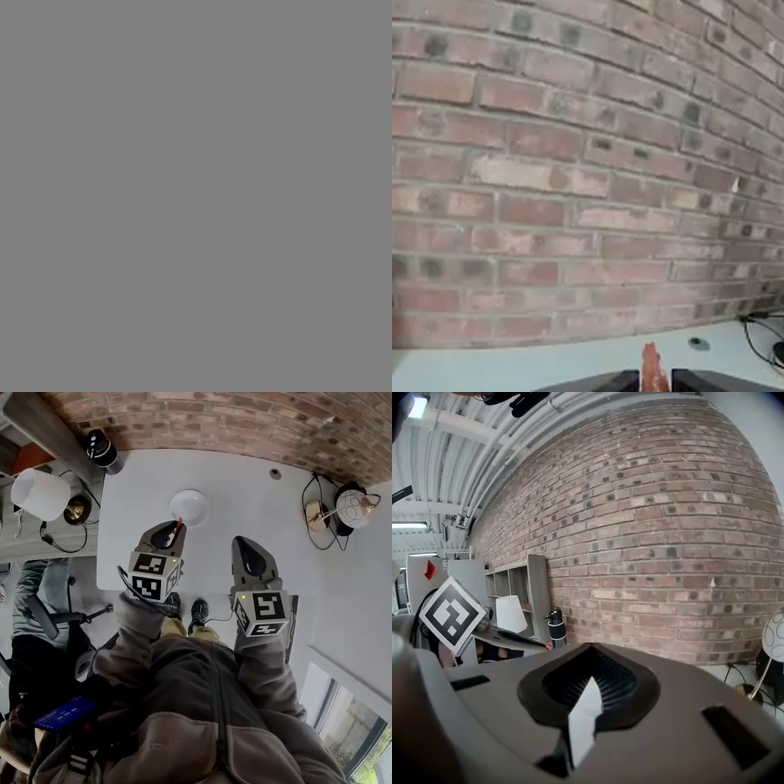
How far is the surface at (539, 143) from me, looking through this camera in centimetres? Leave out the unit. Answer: 44.1
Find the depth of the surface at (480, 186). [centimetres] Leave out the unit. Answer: 42.9
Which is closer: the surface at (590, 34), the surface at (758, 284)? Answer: surface at (590, 34)
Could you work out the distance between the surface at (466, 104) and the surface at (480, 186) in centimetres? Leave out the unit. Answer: 12.4
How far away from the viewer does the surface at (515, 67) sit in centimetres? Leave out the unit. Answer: 40.9
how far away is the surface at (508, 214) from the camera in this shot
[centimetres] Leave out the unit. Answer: 44.8
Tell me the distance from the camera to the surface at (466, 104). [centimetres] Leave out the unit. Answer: 40.1
